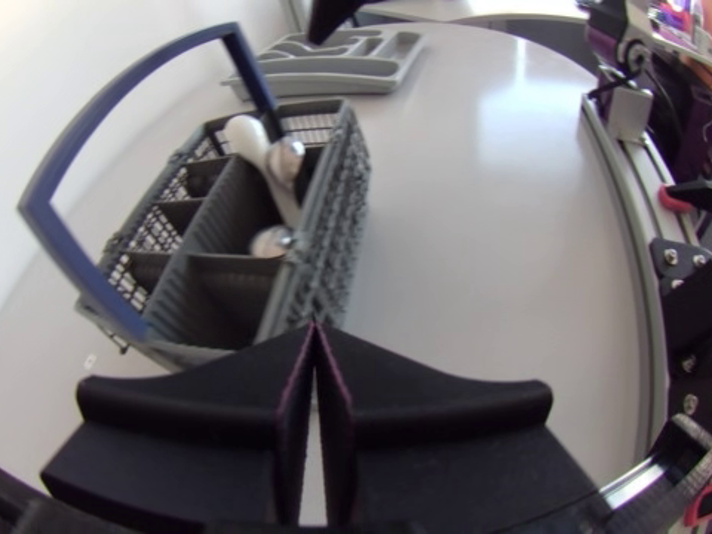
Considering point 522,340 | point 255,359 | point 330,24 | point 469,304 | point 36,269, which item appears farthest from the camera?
point 36,269

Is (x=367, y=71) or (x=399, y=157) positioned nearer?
(x=399, y=157)

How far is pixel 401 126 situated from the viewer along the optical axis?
42.0 cm

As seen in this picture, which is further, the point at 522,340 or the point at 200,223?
the point at 522,340

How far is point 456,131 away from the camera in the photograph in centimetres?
39.5

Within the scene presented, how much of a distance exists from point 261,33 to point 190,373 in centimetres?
129.9

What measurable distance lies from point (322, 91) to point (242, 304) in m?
0.446

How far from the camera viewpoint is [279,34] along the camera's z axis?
3.518 feet

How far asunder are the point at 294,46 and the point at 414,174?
1.758 ft

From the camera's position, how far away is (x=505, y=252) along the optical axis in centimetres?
27.8

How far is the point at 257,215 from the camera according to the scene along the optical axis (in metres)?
0.253

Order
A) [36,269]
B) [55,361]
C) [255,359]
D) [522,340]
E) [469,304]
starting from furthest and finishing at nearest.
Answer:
[36,269]
[55,361]
[469,304]
[522,340]
[255,359]

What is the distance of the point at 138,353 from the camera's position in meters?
0.274

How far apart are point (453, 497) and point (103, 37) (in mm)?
888

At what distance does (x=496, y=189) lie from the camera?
0.324m

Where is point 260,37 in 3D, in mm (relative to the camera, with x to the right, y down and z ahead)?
(-324, -827, 973)

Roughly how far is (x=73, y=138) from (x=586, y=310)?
348mm

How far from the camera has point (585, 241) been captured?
0.266 meters

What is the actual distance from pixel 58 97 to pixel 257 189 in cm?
60.8

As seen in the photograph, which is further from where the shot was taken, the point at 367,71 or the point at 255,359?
the point at 367,71

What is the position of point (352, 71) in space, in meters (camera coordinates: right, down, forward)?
(0.002, -0.347, 0.530)

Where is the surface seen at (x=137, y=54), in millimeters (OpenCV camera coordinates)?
(-516, -513, 562)

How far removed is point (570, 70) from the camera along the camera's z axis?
1.556 feet
